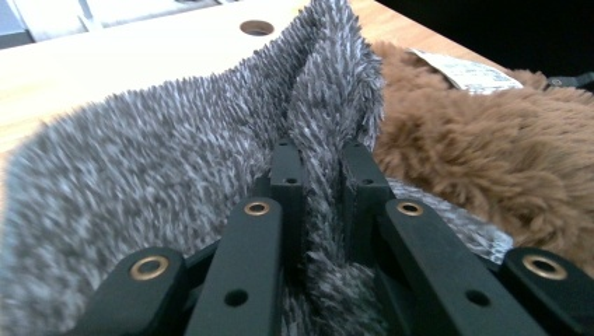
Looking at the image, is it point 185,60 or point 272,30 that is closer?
point 185,60

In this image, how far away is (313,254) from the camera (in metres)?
0.09

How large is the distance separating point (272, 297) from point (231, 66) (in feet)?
1.13

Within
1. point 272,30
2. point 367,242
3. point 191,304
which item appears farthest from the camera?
point 272,30

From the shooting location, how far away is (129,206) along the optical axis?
120 millimetres

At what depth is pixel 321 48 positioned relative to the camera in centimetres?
12.0

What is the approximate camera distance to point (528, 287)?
5.6 centimetres

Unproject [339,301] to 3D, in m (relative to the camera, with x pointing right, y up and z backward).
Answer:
(0.012, -0.037, -0.084)

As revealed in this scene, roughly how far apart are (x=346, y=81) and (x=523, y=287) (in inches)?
3.27

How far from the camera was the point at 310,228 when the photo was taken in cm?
9.3

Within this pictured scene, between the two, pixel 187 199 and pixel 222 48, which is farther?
pixel 222 48

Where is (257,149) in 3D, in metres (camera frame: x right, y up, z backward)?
(-0.020, 0.009, -0.155)

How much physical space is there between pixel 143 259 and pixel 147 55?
1.172ft

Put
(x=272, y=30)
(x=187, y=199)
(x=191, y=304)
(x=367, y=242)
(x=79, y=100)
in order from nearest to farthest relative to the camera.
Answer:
(x=191, y=304)
(x=367, y=242)
(x=187, y=199)
(x=79, y=100)
(x=272, y=30)

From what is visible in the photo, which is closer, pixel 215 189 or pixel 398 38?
pixel 215 189

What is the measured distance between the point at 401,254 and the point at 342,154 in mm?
43

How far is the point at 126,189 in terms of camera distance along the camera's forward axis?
0.415 feet

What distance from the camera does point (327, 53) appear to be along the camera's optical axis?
118 millimetres

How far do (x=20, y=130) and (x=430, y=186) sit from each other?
32.8 cm

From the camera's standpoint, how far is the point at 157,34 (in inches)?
15.22

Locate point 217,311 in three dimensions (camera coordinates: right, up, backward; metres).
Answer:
(-0.013, -0.023, -0.049)

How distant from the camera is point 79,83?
1.011 ft
